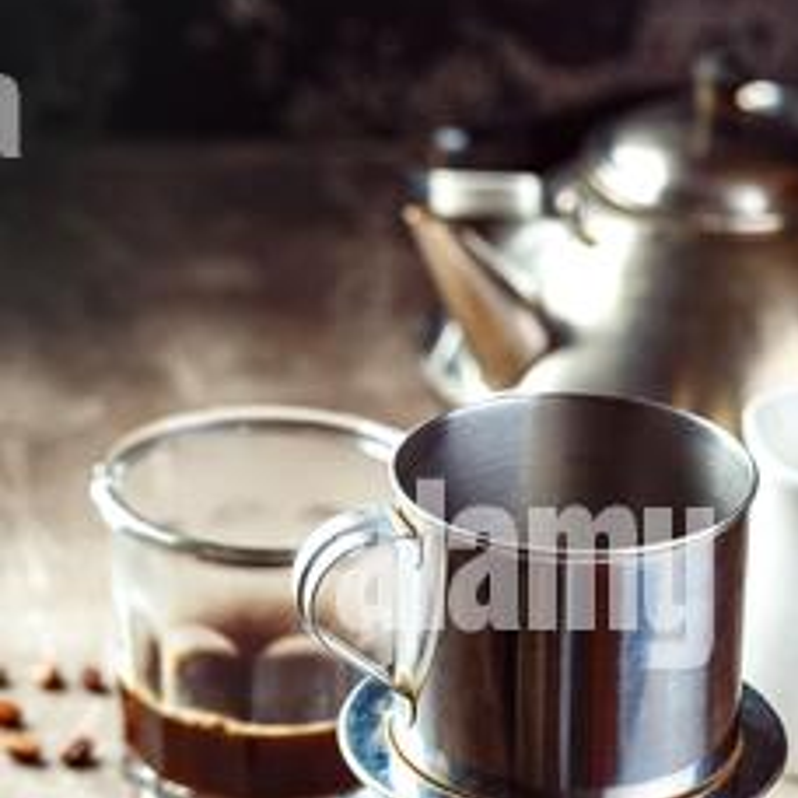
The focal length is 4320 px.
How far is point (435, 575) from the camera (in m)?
0.962
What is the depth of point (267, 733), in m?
1.100
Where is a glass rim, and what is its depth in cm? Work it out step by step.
Pixel: (204, 425)
Edges: (96, 505), (397, 428)
Size in the image = √((397 - 96)² + (505 - 428)²) = 311 px
Real size ≈ 8.0 cm
Depth = focal length · real size / size in the image = 4320 · 8.0 / 311 = 111.1 cm
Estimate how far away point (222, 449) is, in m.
1.172
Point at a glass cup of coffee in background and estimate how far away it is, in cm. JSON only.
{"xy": [232, 614], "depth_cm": 111.1}
